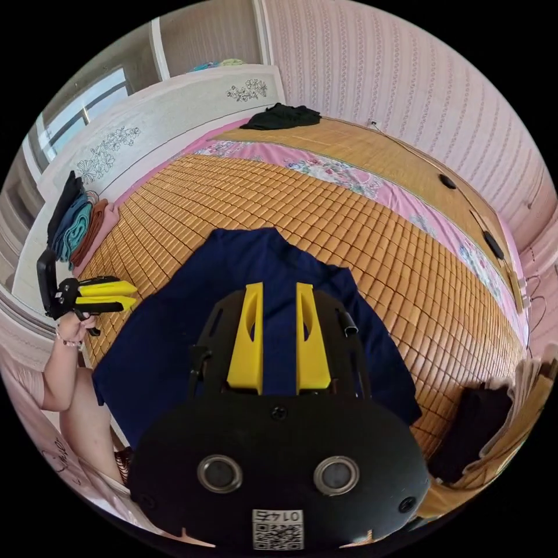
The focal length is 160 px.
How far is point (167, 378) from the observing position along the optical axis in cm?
20.2

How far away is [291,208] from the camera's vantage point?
343 mm

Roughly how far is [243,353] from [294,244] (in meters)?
0.255

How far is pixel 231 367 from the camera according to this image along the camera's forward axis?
0.207ft

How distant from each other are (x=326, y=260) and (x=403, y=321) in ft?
0.560

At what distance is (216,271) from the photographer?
27.7 cm

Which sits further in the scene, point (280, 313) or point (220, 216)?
point (220, 216)

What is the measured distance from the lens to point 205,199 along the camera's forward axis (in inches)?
15.09

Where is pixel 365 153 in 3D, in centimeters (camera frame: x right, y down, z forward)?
(35.4, -53.8, 48.8)

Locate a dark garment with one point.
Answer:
[281, 117]

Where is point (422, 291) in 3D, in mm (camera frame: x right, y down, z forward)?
(273, 13, 240)

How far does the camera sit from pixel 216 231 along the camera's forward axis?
12.27 inches

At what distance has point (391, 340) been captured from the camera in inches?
8.26

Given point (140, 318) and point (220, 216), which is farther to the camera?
point (220, 216)

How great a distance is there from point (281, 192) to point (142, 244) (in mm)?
395

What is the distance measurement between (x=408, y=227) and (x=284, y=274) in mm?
328

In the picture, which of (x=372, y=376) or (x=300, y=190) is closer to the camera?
(x=372, y=376)

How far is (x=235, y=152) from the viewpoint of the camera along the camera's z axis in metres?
0.528
